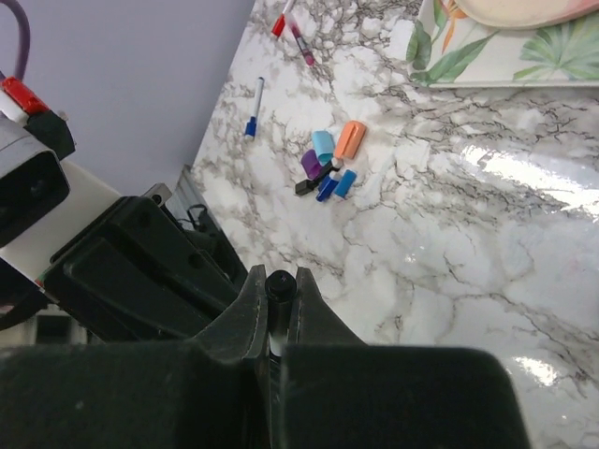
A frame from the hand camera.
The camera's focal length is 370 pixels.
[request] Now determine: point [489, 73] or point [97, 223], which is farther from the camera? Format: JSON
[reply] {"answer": "point [489, 73]"}
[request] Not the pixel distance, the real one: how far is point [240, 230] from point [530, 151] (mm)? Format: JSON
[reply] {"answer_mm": 426}
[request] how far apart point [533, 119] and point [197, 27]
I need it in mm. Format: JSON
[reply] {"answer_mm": 659}
